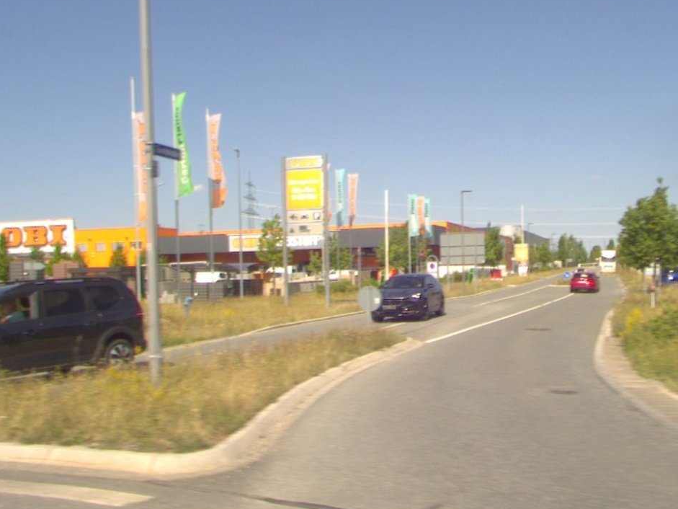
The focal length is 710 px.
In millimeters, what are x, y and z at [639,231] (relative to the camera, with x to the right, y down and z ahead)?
(12197, -927, 27689)

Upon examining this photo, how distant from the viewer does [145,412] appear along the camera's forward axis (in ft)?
22.9

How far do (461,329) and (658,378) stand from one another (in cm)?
920

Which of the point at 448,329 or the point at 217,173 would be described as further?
the point at 217,173

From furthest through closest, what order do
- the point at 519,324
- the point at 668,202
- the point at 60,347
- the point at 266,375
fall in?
1. the point at 668,202
2. the point at 519,324
3. the point at 60,347
4. the point at 266,375

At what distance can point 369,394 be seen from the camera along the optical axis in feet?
31.3

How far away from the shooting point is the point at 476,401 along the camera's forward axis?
8.96 meters

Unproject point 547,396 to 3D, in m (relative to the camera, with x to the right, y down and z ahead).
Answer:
(2.88, 1.87, 9.44)

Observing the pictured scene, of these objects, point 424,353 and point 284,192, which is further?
point 284,192

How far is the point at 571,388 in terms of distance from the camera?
10062 mm

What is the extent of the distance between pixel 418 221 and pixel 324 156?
43.5 metres

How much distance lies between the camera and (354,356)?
510 inches

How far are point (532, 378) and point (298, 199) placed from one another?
25.6 meters

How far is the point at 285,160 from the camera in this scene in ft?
118

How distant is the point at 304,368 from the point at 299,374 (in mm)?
387

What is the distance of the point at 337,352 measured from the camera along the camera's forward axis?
43.3ft

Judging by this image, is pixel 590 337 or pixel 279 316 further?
pixel 279 316

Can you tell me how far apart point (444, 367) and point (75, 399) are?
21.4 feet

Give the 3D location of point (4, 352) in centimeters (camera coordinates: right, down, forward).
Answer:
(-486, 139, 1090)

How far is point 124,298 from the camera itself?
13073mm

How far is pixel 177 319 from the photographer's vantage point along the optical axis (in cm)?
2471

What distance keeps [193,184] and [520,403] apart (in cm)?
2590

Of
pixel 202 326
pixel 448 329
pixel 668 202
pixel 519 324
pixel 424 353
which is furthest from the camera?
pixel 668 202
